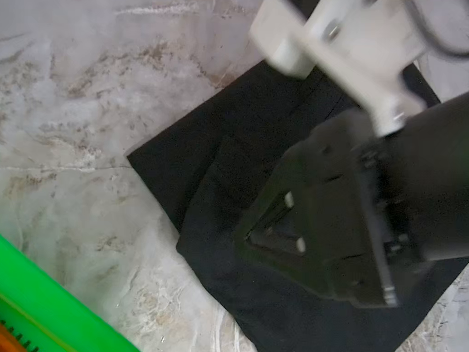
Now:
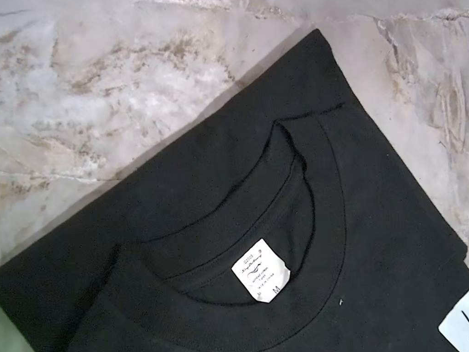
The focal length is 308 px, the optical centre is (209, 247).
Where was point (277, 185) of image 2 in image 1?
[247, 161]
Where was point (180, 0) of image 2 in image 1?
[155, 9]
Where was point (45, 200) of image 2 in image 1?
[54, 188]
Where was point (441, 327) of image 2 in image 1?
hidden
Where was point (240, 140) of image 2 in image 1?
[213, 126]
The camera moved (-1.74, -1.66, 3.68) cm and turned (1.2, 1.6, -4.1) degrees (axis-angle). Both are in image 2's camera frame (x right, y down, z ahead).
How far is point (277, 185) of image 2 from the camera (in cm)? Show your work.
In image 1: (247, 161)
Lens distortion: small, but non-square pixels can throw off triangulation
Estimated depth ≈ 20.3 cm
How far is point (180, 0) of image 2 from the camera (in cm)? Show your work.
In image 1: (155, 9)
Lens distortion: small, but non-square pixels can throw off triangulation
Estimated depth ≈ 20.7 cm
